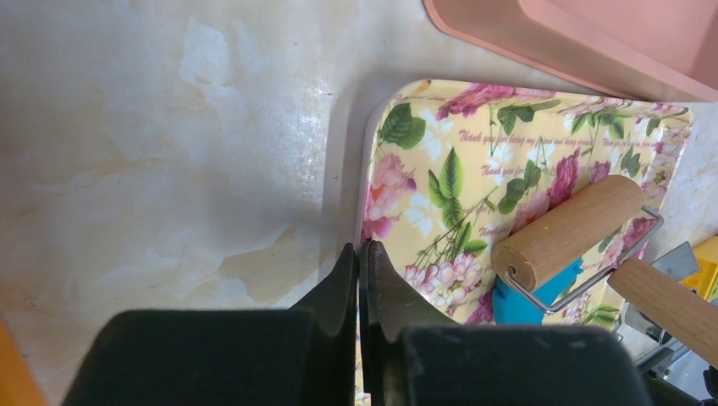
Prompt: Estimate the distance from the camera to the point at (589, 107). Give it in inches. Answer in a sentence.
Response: In this image, the depth of the point at (589, 107) is roughly 8.1 inches.

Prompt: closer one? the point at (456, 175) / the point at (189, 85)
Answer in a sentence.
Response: Of the point at (189, 85) and the point at (456, 175), the one nearer the lens is the point at (189, 85).

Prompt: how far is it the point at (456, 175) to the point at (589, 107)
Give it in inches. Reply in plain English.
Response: Straight-line distance, the point at (456, 175) to the point at (589, 107): 3.8 inches.

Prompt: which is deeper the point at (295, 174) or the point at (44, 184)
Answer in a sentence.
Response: Looking at the point at (295, 174) and the point at (44, 184), the one further back is the point at (295, 174).

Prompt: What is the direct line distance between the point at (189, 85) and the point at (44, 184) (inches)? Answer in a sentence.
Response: Measured point to point, the point at (189, 85) and the point at (44, 184) are 1.8 inches apart.

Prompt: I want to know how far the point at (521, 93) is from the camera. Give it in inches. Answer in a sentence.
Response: The range from the camera to the point at (521, 93) is 6.3 inches.

